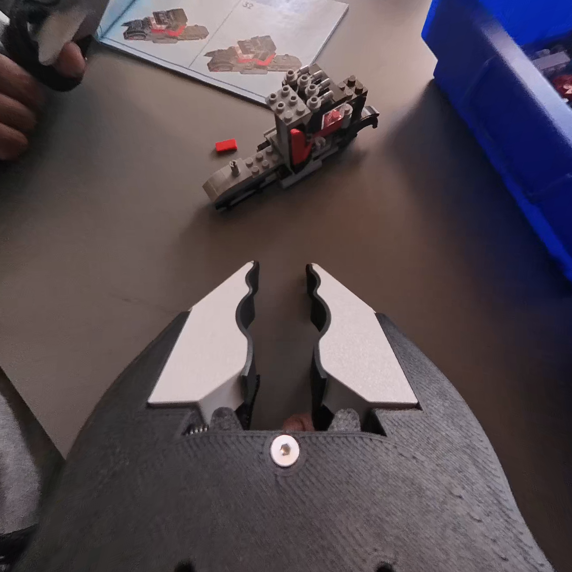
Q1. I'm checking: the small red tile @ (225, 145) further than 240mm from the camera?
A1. No.

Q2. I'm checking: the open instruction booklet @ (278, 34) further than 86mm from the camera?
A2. Yes.

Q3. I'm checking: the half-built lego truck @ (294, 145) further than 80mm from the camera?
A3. Yes.

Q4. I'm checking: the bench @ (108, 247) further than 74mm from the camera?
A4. Yes.

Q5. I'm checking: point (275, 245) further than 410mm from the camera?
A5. No.

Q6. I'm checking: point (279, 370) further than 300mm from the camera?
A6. No.

